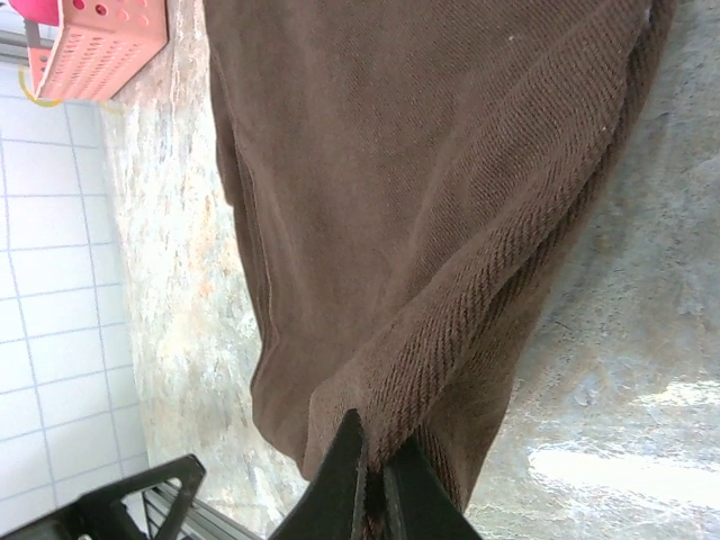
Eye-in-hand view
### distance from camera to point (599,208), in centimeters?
Roughly 13.5 centimeters.

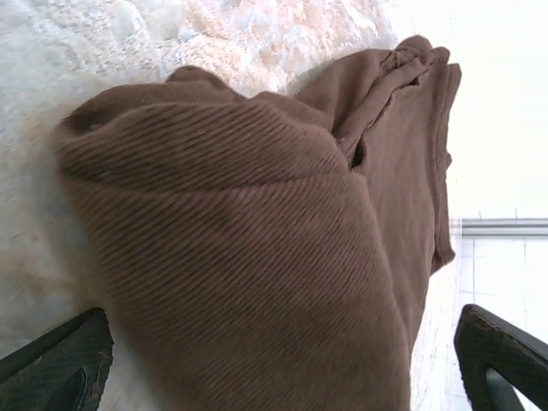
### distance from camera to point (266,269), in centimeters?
Roughly 8.5 centimeters.

